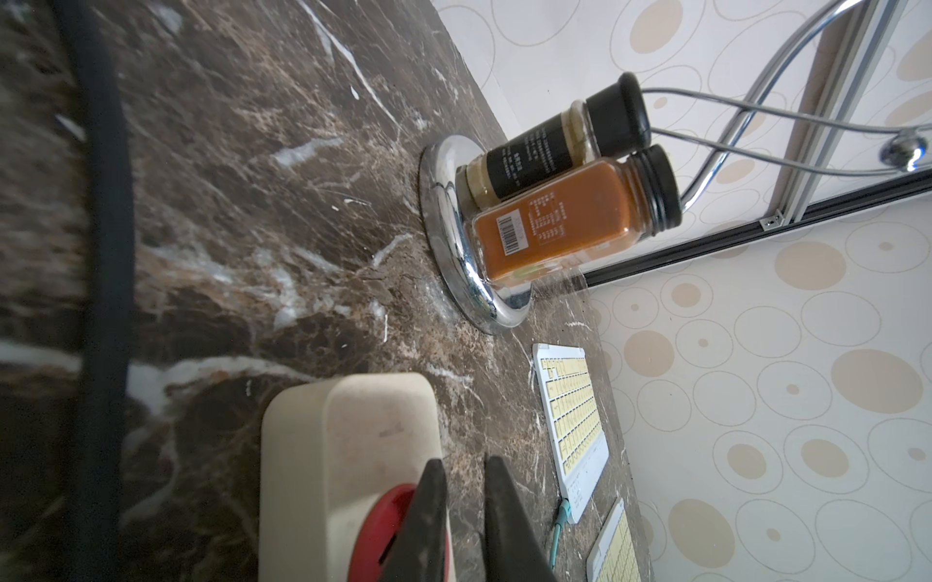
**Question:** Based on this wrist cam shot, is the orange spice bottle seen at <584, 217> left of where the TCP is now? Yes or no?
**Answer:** No.

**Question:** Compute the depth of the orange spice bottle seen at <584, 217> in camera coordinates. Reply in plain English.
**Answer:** The camera is 17cm from the orange spice bottle seen at <584, 217>.

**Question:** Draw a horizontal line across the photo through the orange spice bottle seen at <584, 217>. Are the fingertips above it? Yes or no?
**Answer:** No.

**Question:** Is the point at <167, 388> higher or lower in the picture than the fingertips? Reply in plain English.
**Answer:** In the picture, the point at <167, 388> appears higher than the fingertips.

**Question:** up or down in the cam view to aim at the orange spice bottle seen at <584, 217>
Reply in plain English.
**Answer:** Up, in the camera frame.

